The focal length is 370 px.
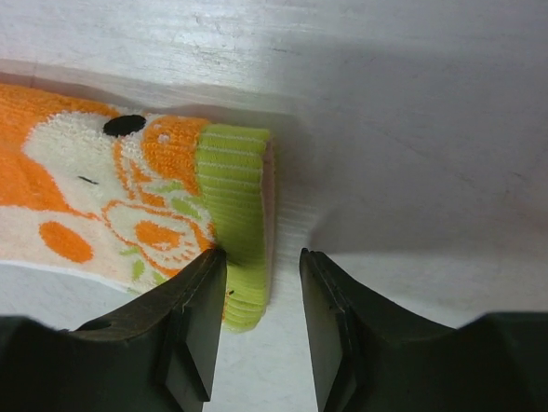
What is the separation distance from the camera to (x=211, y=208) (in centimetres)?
12.9

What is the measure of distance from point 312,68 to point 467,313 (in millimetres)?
125

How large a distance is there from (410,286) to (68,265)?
0.558 feet

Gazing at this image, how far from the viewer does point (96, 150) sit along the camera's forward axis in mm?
123

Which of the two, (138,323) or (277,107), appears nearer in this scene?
(138,323)

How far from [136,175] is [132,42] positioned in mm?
43

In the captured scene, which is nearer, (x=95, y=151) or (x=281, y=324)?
(x=95, y=151)

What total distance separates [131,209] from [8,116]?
0.052 meters

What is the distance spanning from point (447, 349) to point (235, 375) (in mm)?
262

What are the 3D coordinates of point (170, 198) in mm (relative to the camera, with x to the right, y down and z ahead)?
(-38, -3, 132)

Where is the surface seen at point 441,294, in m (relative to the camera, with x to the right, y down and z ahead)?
(0.070, 0.037, 0.154)

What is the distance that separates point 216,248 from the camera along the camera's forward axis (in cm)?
14.6

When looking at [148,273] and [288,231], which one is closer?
[288,231]

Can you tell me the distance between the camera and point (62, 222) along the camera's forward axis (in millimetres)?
166

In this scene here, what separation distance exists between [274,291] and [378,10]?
0.132 meters

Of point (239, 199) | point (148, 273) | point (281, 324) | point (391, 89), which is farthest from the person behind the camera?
point (281, 324)

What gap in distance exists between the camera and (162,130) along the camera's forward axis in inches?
4.56

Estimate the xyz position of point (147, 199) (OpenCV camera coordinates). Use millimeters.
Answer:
(-47, -3, 136)

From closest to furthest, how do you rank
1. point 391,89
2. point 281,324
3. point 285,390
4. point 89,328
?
point 89,328, point 391,89, point 281,324, point 285,390

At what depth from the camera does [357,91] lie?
103 millimetres

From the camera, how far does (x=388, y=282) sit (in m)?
0.157

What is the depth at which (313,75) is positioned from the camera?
0.338 ft

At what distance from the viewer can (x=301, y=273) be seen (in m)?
0.157
